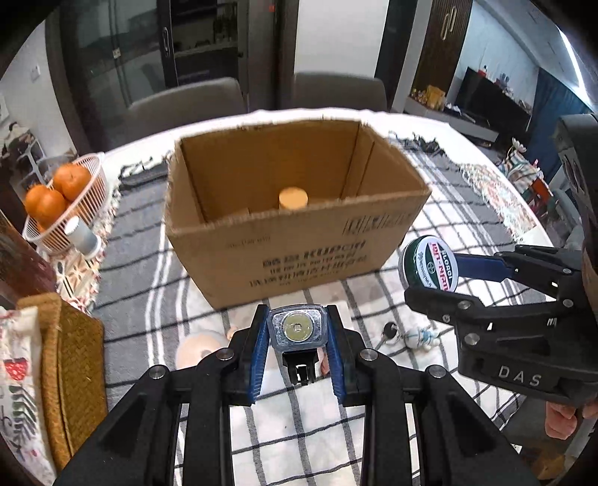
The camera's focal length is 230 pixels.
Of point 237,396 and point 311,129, point 237,396 is higher.
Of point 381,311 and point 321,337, point 321,337 is higher.
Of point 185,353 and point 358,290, point 358,290 is lower.
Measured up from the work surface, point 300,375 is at 151 mm.
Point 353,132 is 133 mm above the work surface.
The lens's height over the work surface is 265 mm.
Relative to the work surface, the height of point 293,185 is 48 mm.
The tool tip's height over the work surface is 137 mm.
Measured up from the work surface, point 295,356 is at 155 mm.
